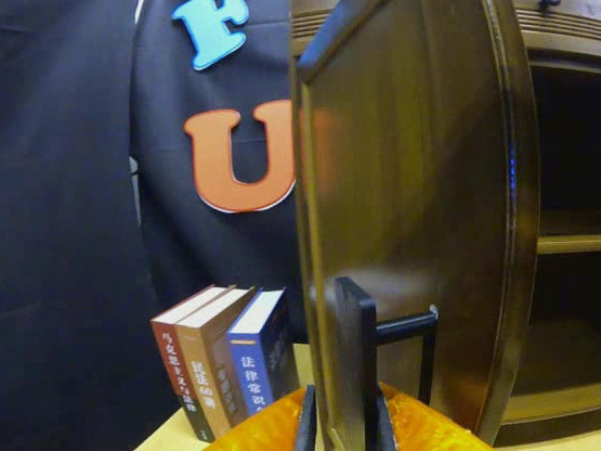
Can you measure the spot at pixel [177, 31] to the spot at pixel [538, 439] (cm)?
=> Close to 129.4cm.
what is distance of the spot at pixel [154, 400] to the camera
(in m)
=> 0.809m.
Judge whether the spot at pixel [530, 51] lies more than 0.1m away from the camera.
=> yes
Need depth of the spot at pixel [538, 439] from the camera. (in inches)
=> Maybe 12.7in.
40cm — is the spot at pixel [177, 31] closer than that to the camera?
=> no
